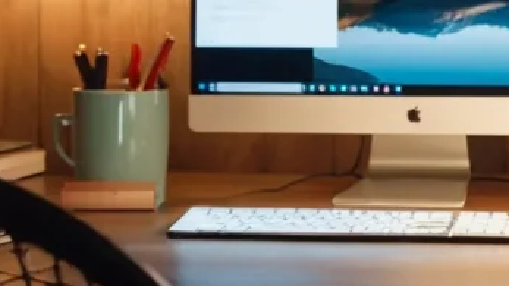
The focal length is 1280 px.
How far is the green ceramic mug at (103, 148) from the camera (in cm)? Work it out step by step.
Edges: (156, 89), (155, 208)
Real size across the line of sight: about 15.5 cm
Size in the image = sqrt((156 - 155)^2 + (208 - 89)^2) = 119 px
Distance from the camera = focal length * real size / size in the image = 1280 * 15.5 / 119 = 166.7 cm
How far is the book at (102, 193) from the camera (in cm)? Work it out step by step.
Edges: (59, 195), (155, 195)
Real size across the line of sight: about 12.0 cm
Size in the image = 155 - 59 = 96 px
Distance from the camera = focal length * real size / size in the image = 1280 * 12.0 / 96 = 160.0 cm
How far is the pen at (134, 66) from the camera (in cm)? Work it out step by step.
Edges: (134, 42), (133, 89)
Real size across the line of sight: about 6.3 cm
Size in the image = sqrt((134 - 133)^2 + (89 - 42)^2) = 47 px
Distance from the camera = focal length * real size / size in the image = 1280 * 6.3 / 47 = 171.6 cm
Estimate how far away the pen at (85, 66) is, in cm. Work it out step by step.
Edges: (78, 45), (92, 88)
Real size across the line of sight: about 5.9 cm
Size in the image = sqrt((92 - 78)^2 + (88 - 45)^2) = 45 px
Distance from the camera = focal length * real size / size in the image = 1280 * 5.9 / 45 = 167.8 cm
